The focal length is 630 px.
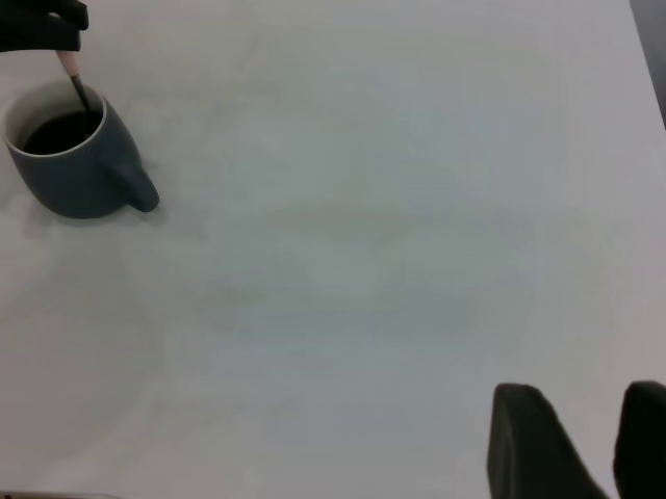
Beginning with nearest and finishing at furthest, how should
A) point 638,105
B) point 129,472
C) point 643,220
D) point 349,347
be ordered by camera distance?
point 129,472 < point 349,347 < point 643,220 < point 638,105

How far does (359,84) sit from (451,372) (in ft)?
1.007

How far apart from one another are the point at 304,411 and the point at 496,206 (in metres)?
0.251

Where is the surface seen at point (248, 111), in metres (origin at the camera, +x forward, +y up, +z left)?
(0.616, 0.139, 0.077)

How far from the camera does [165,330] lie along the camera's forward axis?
504 millimetres

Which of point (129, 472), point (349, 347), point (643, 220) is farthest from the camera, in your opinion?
point (643, 220)

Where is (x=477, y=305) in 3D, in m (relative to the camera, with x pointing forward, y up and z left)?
(0.520, -0.041, -0.123)

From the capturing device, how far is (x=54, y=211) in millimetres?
548

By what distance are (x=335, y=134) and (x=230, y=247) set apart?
0.155 metres

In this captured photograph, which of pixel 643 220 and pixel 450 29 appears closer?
pixel 643 220

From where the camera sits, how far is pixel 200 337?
50.1cm

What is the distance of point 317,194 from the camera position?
57.1 cm

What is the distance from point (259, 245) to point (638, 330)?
0.317 meters

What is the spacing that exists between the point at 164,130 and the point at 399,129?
0.223 m

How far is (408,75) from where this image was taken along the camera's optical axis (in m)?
0.644

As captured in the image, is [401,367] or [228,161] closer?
[401,367]

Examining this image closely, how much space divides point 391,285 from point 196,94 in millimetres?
278

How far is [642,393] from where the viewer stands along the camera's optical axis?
118mm

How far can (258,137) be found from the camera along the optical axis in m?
0.601

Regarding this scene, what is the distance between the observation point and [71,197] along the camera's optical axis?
0.521 meters

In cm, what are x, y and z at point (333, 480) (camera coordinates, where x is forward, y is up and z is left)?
(45.1, -16.0, -0.4)

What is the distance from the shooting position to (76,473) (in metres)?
0.450

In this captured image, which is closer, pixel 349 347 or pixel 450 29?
pixel 349 347
